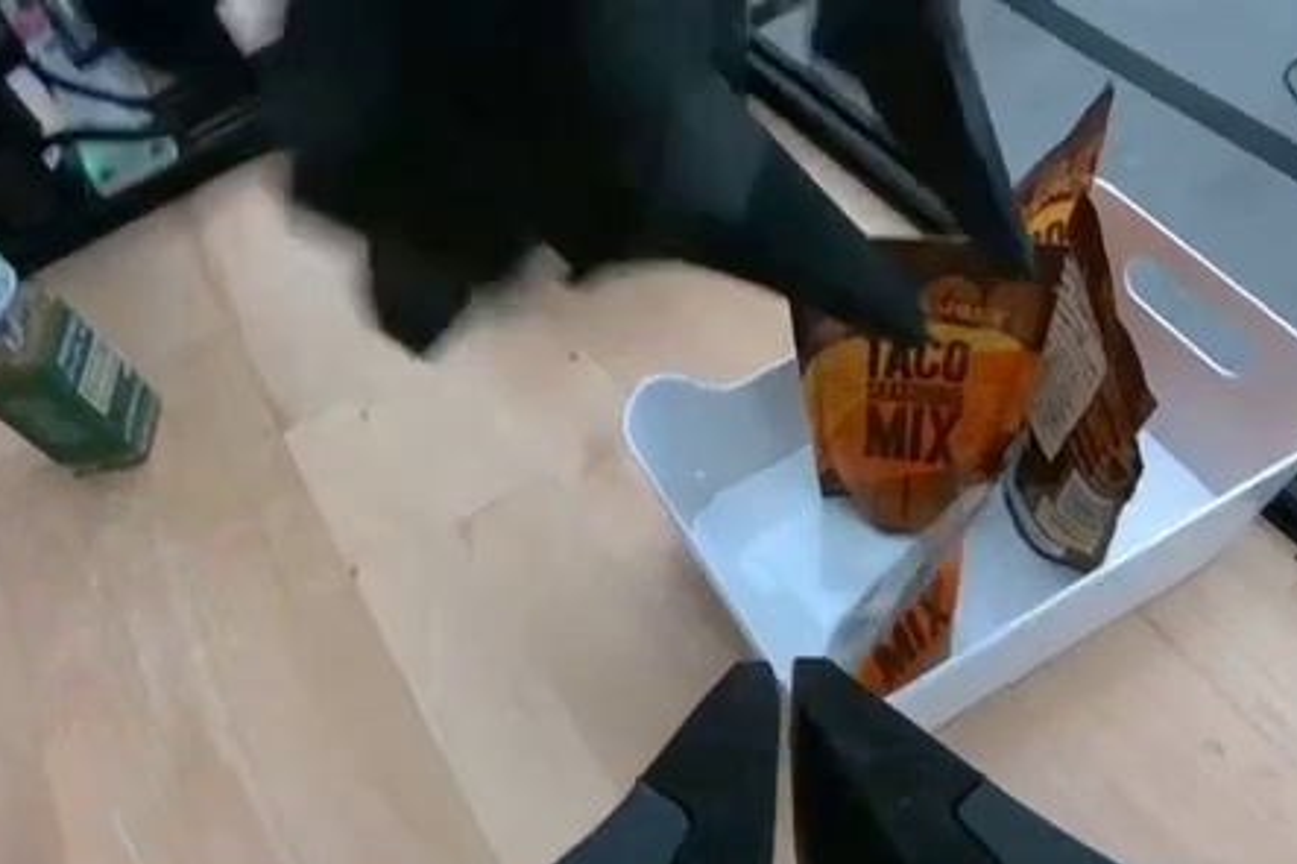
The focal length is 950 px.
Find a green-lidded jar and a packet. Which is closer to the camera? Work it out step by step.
Green-lidded jar: at (16, 349), depth ≈ 38.3 cm
Packet: at (911, 408), depth ≈ 32.6 cm
Depths: 32.6 < 38.3
Closer: packet
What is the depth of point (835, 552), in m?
0.37
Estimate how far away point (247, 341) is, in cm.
47.9
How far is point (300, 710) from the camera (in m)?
0.37
